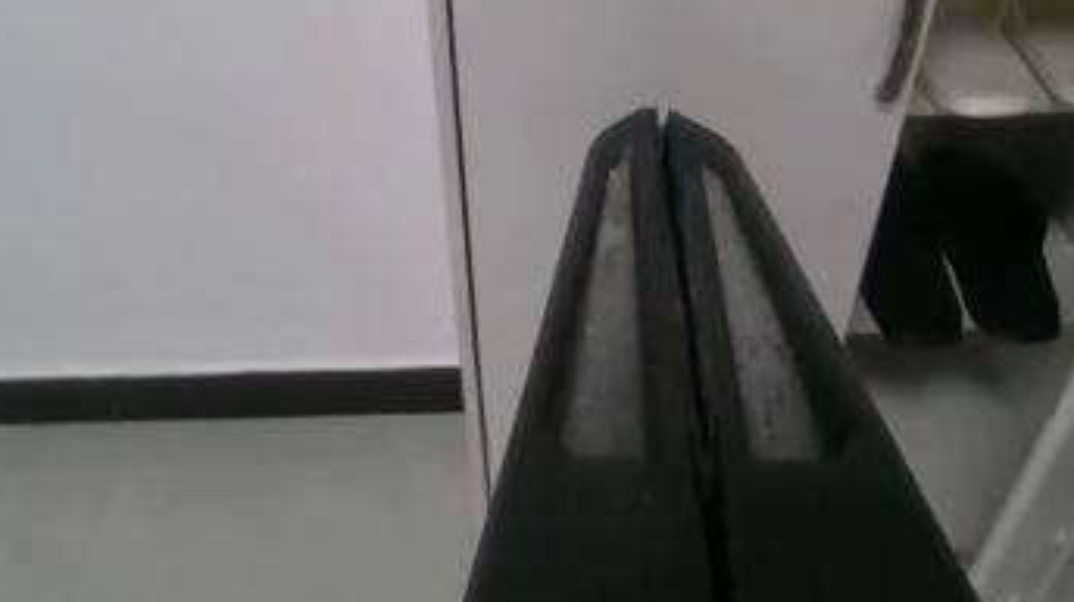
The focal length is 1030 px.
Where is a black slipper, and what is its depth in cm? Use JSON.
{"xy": [988, 207], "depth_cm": 87.0}
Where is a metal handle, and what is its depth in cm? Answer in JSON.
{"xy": [888, 85], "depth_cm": 55.8}
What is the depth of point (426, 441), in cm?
113.2
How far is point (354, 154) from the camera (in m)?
0.929
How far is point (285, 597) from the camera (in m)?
1.013
